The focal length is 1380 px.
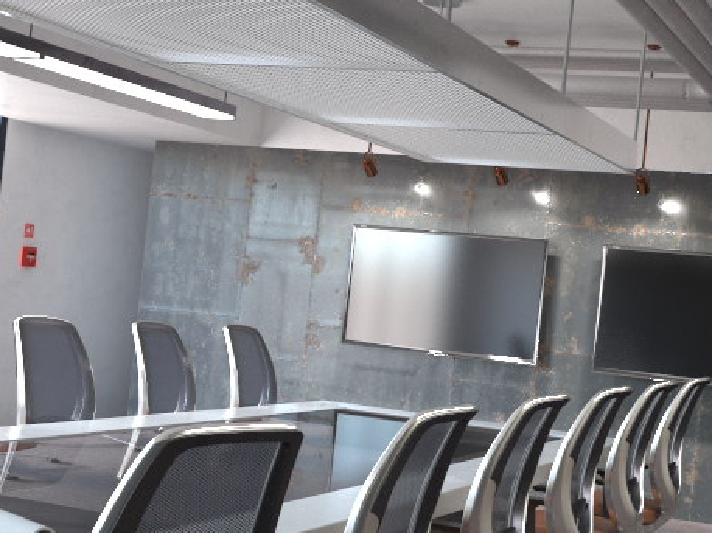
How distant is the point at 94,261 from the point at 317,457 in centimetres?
749

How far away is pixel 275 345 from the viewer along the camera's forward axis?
37.2ft

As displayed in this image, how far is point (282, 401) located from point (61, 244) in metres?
2.55

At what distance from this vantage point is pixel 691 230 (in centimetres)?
999

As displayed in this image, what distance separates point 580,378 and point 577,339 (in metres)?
0.29

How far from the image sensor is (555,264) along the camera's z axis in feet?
34.1

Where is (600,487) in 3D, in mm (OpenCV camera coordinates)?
(1822, 1643, 10161)

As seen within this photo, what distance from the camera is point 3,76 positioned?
8735 millimetres

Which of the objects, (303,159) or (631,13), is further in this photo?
(303,159)

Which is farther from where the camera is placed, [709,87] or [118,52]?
[709,87]

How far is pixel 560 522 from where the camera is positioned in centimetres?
522

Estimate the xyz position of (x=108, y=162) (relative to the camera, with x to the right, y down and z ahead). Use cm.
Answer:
(-225, -95, 1279)

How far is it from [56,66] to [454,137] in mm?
2127

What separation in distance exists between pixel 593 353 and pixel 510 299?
744 millimetres

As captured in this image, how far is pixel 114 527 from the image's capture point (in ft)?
8.50

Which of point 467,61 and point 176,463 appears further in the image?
point 467,61

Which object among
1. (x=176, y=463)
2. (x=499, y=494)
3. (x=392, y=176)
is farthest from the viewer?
(x=392, y=176)

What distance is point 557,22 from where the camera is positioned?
9.15 metres

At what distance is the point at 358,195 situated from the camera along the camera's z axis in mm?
11102

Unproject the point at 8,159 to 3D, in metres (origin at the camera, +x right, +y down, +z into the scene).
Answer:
(-2.83, -0.88, 11.52)

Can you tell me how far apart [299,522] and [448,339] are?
261 inches

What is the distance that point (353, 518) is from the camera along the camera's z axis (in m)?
3.47

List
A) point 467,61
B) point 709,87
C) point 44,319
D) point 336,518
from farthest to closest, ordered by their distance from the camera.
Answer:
point 709,87
point 44,319
point 467,61
point 336,518
